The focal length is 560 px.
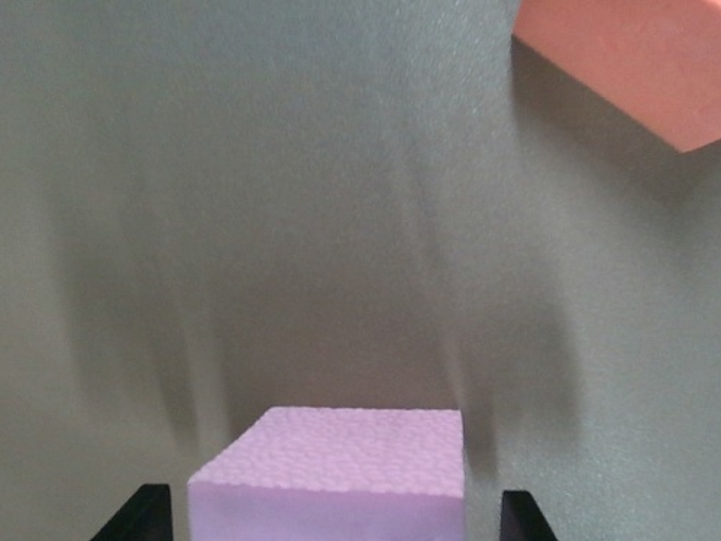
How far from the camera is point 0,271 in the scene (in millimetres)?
191

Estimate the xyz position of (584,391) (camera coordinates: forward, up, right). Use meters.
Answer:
(0.161, -0.036, 0.066)

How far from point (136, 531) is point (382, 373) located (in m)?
0.079

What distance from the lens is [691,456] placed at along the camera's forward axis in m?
0.156

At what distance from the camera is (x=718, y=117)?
12.8 centimetres

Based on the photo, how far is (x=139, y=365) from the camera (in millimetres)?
184

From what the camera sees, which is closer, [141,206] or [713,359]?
[713,359]

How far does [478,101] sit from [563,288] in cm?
5.9

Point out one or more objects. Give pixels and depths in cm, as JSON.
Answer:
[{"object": "orange cube", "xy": [665, 35], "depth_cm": 11.5}]

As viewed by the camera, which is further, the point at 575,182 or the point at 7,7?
the point at 7,7

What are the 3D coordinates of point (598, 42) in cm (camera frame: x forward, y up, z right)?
(13.5, 5.4, 5.7)

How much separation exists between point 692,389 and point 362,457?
99 mm

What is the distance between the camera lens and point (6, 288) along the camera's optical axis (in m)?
0.191

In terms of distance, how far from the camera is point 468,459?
0.167 metres

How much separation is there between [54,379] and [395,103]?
14.4 centimetres

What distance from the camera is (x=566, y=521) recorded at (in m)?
0.163

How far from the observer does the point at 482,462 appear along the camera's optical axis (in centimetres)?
16.6

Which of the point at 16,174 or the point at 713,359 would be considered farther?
the point at 16,174
